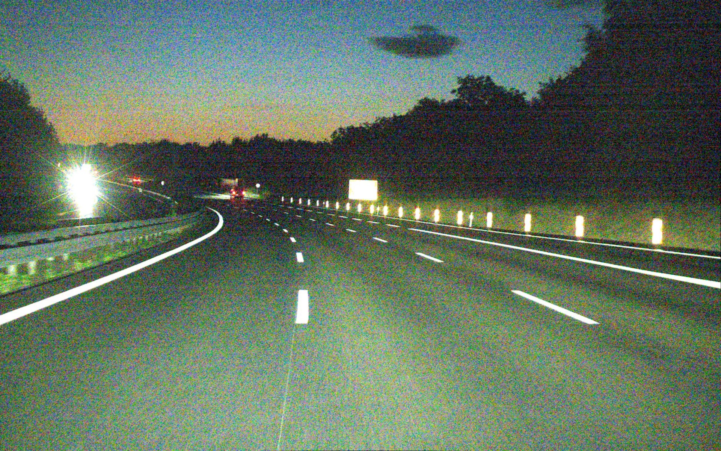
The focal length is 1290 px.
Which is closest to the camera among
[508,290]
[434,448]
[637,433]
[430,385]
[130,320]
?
[434,448]

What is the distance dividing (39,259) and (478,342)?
12587mm

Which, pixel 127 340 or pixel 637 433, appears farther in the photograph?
pixel 127 340

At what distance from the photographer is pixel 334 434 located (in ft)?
28.6

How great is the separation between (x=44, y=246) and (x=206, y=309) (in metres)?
9.01

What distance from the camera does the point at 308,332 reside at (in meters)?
15.4

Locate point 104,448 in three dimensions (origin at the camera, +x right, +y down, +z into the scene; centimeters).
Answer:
(-160, 142, 811)

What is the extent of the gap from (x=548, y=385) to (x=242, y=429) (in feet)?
10.9

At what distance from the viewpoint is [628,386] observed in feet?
36.2

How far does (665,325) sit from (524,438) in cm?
849

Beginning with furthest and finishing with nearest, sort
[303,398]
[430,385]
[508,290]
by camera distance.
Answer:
1. [508,290]
2. [430,385]
3. [303,398]

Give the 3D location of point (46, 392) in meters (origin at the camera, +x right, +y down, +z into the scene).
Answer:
(-2.57, 1.40, 10.58)

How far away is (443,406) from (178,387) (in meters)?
2.31

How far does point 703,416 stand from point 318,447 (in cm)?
306

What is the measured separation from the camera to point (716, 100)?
56775 mm

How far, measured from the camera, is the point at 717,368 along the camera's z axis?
12.3 meters

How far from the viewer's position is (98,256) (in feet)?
107

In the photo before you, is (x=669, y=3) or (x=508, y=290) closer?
(x=508, y=290)

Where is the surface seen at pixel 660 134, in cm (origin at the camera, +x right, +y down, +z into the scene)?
(1380, -390, 5864)

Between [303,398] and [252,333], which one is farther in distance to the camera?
[252,333]

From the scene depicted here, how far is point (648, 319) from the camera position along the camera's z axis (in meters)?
17.3

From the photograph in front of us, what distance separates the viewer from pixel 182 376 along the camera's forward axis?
11.4 metres

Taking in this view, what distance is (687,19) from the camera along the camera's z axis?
58.7 metres
